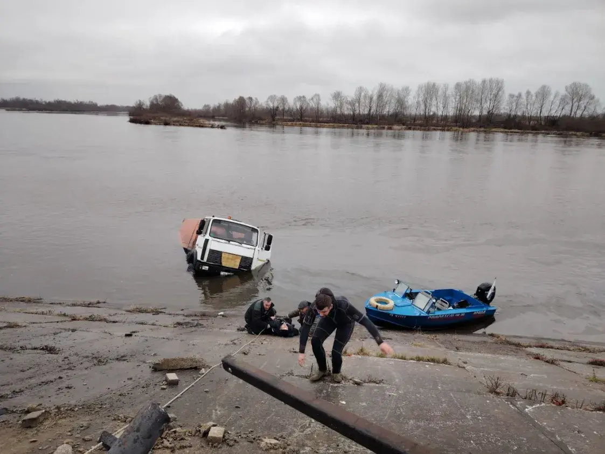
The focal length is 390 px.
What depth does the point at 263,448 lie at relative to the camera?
4.70 m

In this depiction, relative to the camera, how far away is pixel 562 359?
34.2 ft

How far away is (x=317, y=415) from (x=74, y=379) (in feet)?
16.0

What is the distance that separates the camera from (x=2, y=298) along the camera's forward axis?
13062 mm

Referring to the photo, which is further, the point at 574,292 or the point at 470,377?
the point at 574,292

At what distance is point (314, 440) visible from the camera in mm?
4941

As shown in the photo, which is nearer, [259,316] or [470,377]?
[470,377]

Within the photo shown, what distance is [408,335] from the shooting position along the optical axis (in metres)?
12.1

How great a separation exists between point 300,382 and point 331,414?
10.8 feet

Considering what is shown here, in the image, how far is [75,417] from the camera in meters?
5.18

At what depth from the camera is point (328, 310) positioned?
5586 mm

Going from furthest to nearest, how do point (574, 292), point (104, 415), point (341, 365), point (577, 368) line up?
point (574, 292), point (577, 368), point (341, 365), point (104, 415)

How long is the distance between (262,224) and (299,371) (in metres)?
17.8

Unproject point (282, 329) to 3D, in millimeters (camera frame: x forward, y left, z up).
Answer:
(9883, 515, -2568)

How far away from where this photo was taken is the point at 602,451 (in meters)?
5.15

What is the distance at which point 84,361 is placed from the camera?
7207mm

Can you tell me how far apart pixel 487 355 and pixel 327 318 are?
19.6 ft

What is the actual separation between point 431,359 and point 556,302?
412 inches

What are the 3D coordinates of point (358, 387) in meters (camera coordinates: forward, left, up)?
(6.40, -0.91, -2.61)

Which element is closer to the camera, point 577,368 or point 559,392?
point 559,392

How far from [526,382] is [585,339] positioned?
746 cm

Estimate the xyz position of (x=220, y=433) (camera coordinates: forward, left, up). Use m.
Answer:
(4.75, 0.99, -2.50)

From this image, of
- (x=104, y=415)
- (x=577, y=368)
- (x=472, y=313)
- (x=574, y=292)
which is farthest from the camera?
(x=574, y=292)
